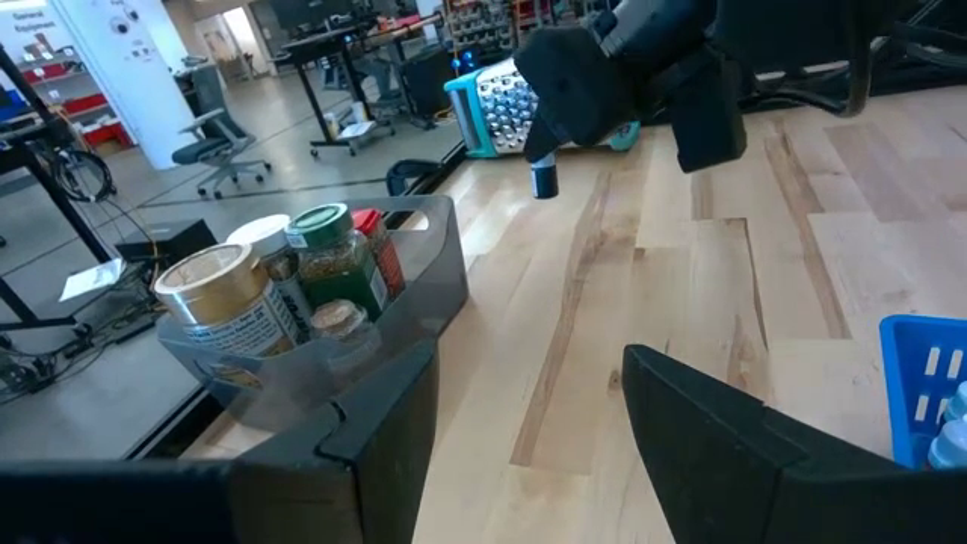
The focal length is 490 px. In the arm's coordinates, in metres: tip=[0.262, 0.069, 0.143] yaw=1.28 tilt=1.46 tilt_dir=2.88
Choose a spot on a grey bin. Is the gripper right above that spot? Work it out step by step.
Grey bin: at (293, 380)
Where the gripper would land: below the image
Offset right in the image ≈ -0.141 m
Offset up in the image ≈ 0.129 m
Image right, in the arm's axes = (cos(yaw), sin(yaw)) = (cos(1.28), sin(1.28)) = (0.287, 0.958)
Image up, in the arm's axes = (-sin(yaw), cos(yaw)) = (-0.958, 0.287)
Move = offset right × image right + offset up × image up = -0.141 × (0.287, 0.958) + 0.129 × (-0.958, 0.287) = (-0.164, -0.098) m
Goal = tip + move = (0.262, 0.069) + (-0.164, -0.098) = (0.098, -0.029) m
Length of the move = √((-0.164)² + (-0.098)²) = 0.191 m
Lined up (within 0.02 m)? 0.191 ≥ 0.02, so no
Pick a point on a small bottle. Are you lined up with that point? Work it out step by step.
Small bottle: at (945, 446)
Where the gripper would land: below the image
Offset right in the image ≈ 0.137 m
Offset up in the image ≈ 0.043 m
Image right, in the arm's axes = (cos(yaw), sin(yaw)) = (cos(1.28), sin(1.28)) = (0.287, 0.958)
Image up, in the arm's axes = (-sin(yaw), cos(yaw)) = (-0.958, 0.287)
Move = offset right × image right + offset up × image up = 0.137 × (0.287, 0.958) + 0.043 × (-0.958, 0.287) = (-0.002, 0.144) m
Goal = tip + move = (0.262, 0.069) + (-0.002, 0.144) = (0.260, 0.213) m
Length of the move = √((-0.002)² + 0.144²) = 0.144 m
Lined up (within 0.02 m)? 0.144 ≥ 0.02, so no
